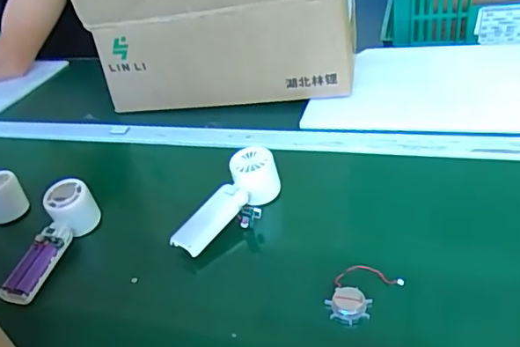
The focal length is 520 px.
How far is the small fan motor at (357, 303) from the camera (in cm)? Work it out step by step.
Endpoints: (330, 318), (380, 271)
Real size ≈ 6.9 cm
Size in pixels = √((380 - 330)² + (318 - 271)²) = 69 px
Depth = focal length × real size / size in pixels = 520 × 6.9 / 69 = 52.0 cm
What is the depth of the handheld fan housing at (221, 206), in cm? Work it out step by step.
Endpoints: (271, 152), (192, 257)
Real size ≈ 16.2 cm
Size in pixels = √((271 - 192)² + (257 - 152)²) = 131 px
Depth = focal length × real size / size in pixels = 520 × 16.2 / 131 = 64.3 cm
